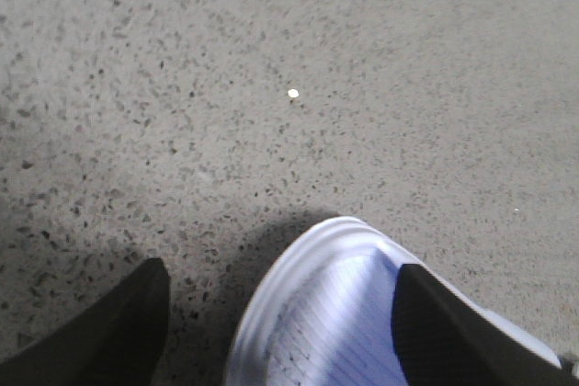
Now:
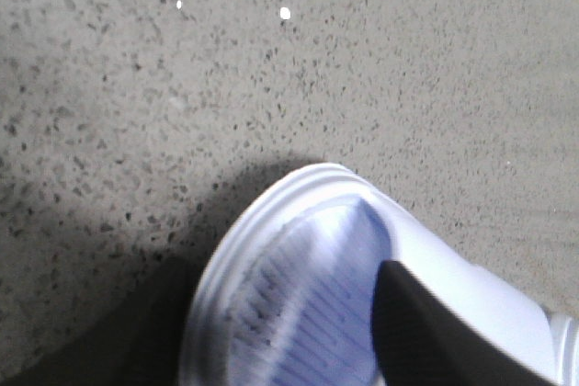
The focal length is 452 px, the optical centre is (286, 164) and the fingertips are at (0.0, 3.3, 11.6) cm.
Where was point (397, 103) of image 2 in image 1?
[400, 161]
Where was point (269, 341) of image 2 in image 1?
[300, 383]
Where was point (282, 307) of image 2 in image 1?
[310, 351]
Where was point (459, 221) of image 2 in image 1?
[473, 270]
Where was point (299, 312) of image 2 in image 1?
[326, 357]
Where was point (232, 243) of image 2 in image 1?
[264, 295]
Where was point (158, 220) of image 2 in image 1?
[194, 281]
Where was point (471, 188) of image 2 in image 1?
[481, 237]
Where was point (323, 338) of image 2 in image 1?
[349, 384]
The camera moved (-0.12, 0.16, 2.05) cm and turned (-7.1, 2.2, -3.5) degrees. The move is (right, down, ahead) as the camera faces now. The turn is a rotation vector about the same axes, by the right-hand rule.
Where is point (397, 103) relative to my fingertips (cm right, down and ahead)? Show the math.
In image 1: (400, 161)
Lens distortion: small
Corrected for the turn = (400, 161) rotated by (7.1, -2.2, 3.5) degrees = (384, 111)
Shift in x = 384 - 397 = -13 px
Pixels from centre = 384 - 286 = 98 px
Depth = (focal length * move right - pixels from centre * move ahead) / shift = (452 * (-0.12) - 98 * 2.05) / (-13) = (-54.24 - 200.9) / (-13) = -255.14 / (-13) = 19.6 cm
Right of the camera = (x - centre x) * depth / focal length = (397 - 286) * 19.6 / 452 = 4.8 cm
Down from the camera = (y - centre y) * depth / focal length = (103 - 164) * 19.6 / 452 = -2.6 cm
Offset = (right, down, depth) - fingertips = (4.8, -2.6, 19.6) - (0.0, 3.3, 11.6) = (4.8, -5.9, 8.0) cm
Between the fingers? no
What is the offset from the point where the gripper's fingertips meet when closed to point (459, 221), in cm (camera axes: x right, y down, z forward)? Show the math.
In image 1: (473, 270)
Lens distortion: small
Corrected for the turn = (473, 270) rotated by (7.1, -2.2, 3.5) degrees = (444, 221)
Shift in x = 444 - 459 = -15 px
Pixels from centre = 444 - 286 = 158 px
Depth = (focal length * move right - pixels from centre * move ahead) / shift = (452 * (-0.12) - 158 * 2.05) / (-15) = (-54.24 - 323.9) / (-15) = -378.14 / (-15) = 25.2 cm
Right of the camera = (x - centre x) * depth / focal length = (459 - 286) * 25.2 / 452 = 9.6 cm
Down from the camera = (y - centre y) * depth / focal length = (221 - 164) * 25.2 / 452 = 3.2 cm
Offset = (right, down, depth) - fingertips = (9.6, 3.2, 25.2) - (0.0, 3.3, 11.6) = (9.6, -0.1, 13.6) cm
Between the fingers? no
